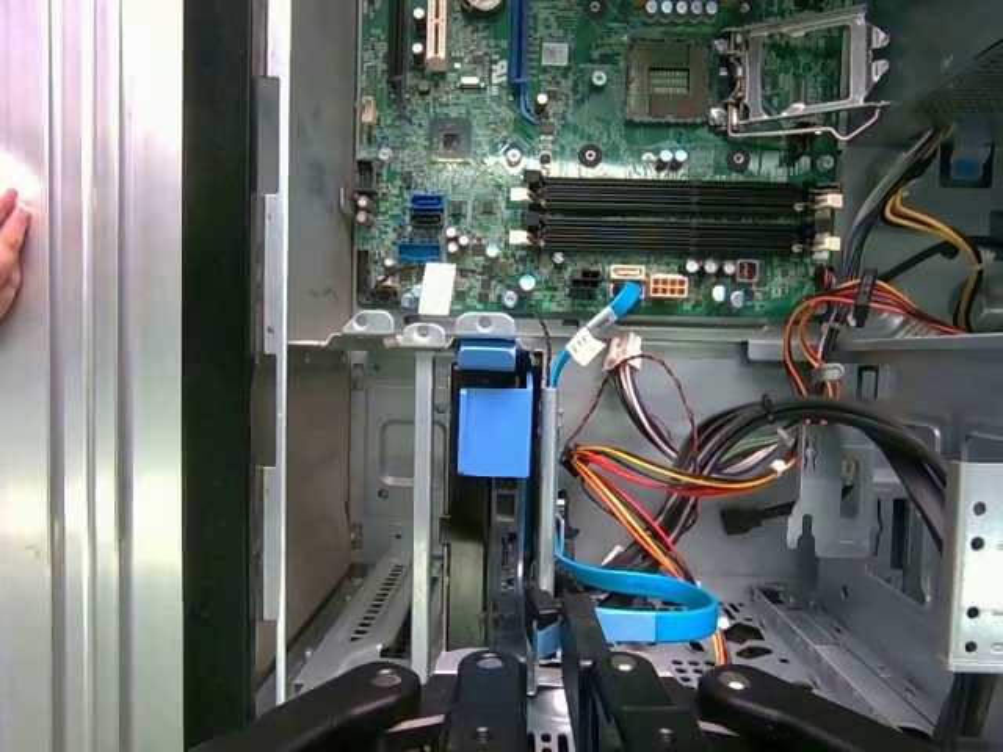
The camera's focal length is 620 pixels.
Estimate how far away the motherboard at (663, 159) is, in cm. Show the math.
Real span ≈ 24.1 cm
Edges: (358, 159), (837, 159)
Span in the image = 837 - 358 = 479 px
Depth = focal length × real span / span in the image = 620 × 24.1 / 479 = 31.2 cm
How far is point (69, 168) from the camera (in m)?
0.341
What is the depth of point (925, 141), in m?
0.295
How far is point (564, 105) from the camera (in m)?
0.312
